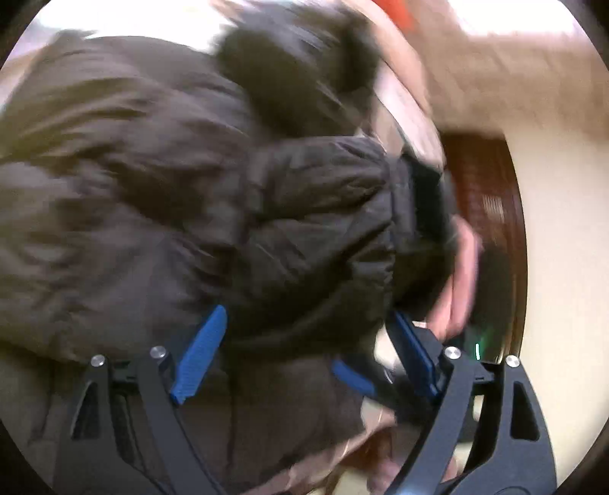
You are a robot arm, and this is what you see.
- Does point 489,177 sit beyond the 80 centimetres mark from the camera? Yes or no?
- yes
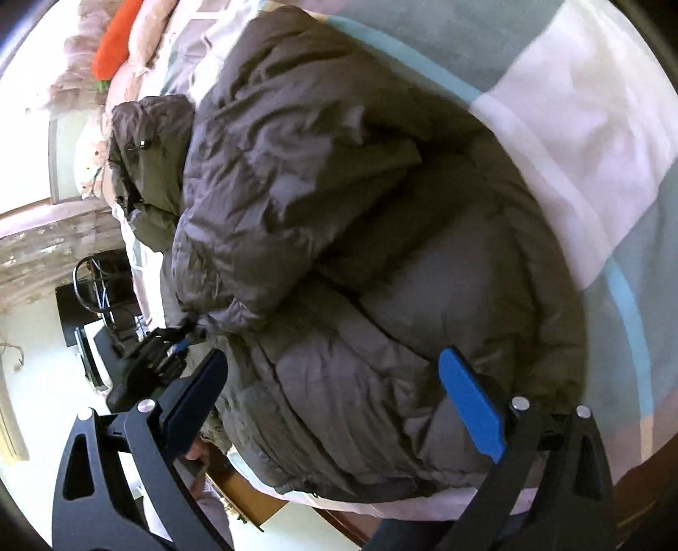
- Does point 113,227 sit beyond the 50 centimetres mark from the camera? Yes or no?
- yes
